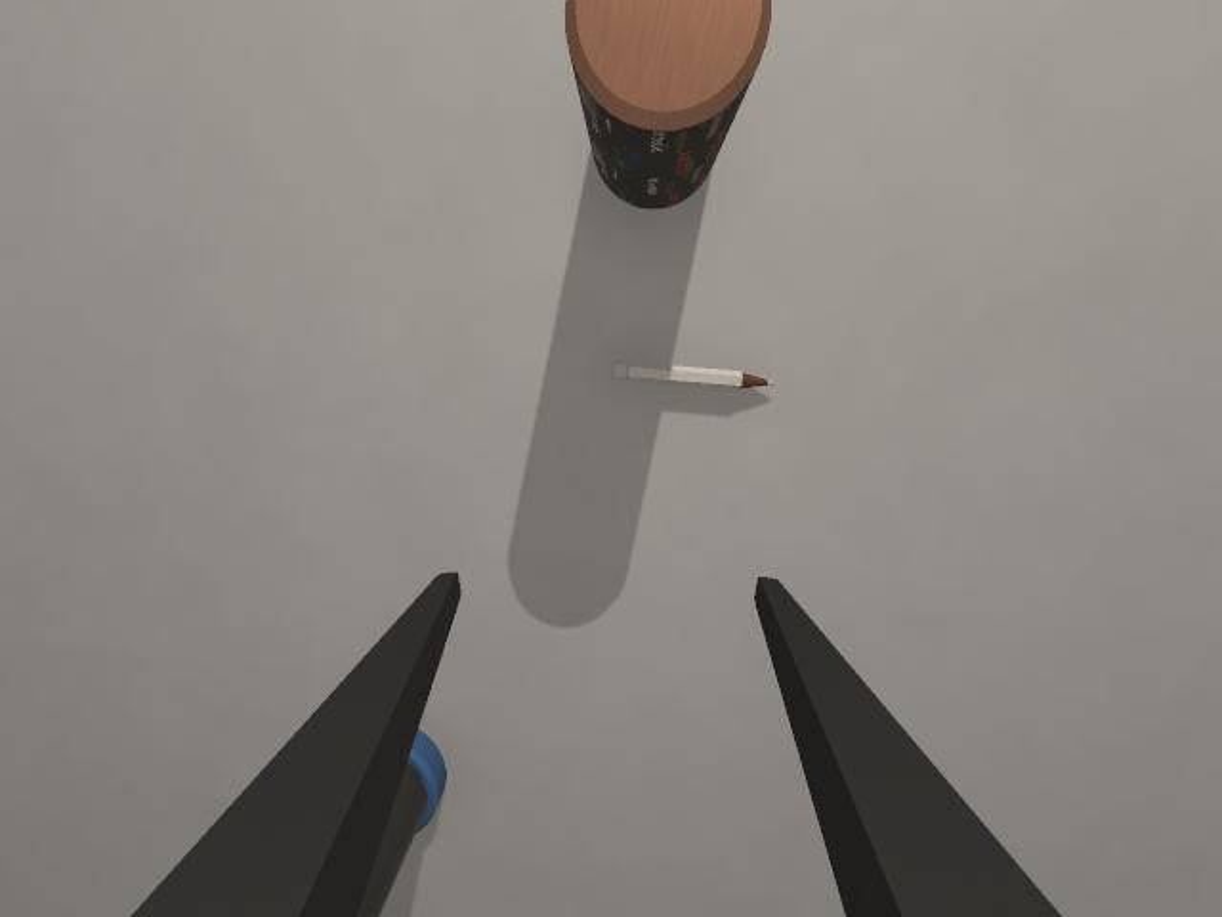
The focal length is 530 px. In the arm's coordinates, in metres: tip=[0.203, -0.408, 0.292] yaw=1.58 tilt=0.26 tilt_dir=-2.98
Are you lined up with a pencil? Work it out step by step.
Pencil: pixel (686, 375)
Going straight down, the gripper lands at: (624, 436)
Offset right in the image ≈ 0.035 m
Offset up in the image ≈ 0.038 m
Image right, in the arm's axes = (cos(yaw), sin(yaw)) = (cos(1.58), sin(1.58)) = (-0.009, 1.000)
Image up, in the arm's axes = (-sin(yaw), cos(yaw)) = (-1.000, -0.009)
Move = offset right * image right + offset up * image up = 0.035 * (-0.009, 1.000) + 0.038 * (-1.000, -0.009) = (-0.038, 0.035) m
New position = tip + move = (0.203, -0.408) + (-0.038, 0.035) = (0.165, -0.373) m
Distance to move = sqrt((-0.038)^2 + 0.035^2) = 0.052 m
Lined up (within 0.02 m)? 0.052 >= 0.02, so no
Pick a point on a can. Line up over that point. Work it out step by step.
Can: pixel (661, 86)
Going straight down, the gripper lands at: (624, 436)
Offset right in the image ≈ 0.012 m
Offset up in the image ≈ 0.137 m
Image right, in the arm's axes = (cos(yaw), sin(yaw)) = (cos(1.58), sin(1.58)) = (-0.009, 1.000)
Image up, in the arm's axes = (-sin(yaw), cos(yaw)) = (-1.000, -0.009)
Move = offset right * image right + offset up * image up = 0.012 * (-0.009, 1.000) + 0.137 * (-1.000, -0.009) = (-0.137, 0.011) m
New position = tip + move = (0.203, -0.408) + (-0.137, 0.011) = (0.066, -0.397) m
Distance to move = sqrt((-0.137)^2 + 0.011^2) = 0.137 m
Lined up before the move (within 0.02 m)? 0.137 >= 0.02, so no
